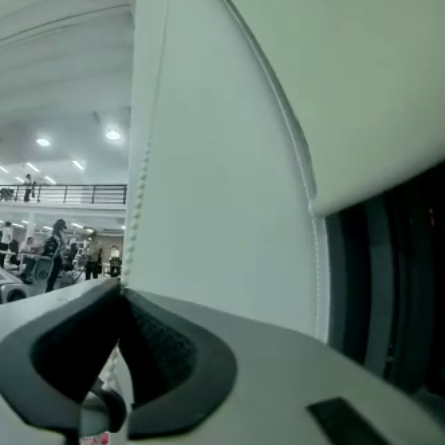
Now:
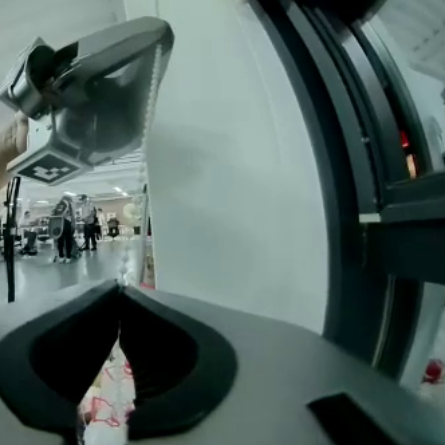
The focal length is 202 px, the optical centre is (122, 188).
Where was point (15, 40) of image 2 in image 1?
[40, 76]
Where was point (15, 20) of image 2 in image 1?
[41, 57]
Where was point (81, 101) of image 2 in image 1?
moved
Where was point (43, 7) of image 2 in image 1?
[70, 48]
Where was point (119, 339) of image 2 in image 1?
on the gripper
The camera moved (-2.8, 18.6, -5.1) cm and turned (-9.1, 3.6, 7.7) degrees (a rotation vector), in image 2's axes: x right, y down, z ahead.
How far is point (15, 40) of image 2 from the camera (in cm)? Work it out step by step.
In image 1: (40, 76)
Lens distortion: too large to triangulate
Estimated depth ≈ 150.4 cm
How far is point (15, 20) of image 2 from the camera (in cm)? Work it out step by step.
In image 1: (41, 57)
Lens distortion: too large to triangulate
Estimated depth ≈ 129.9 cm
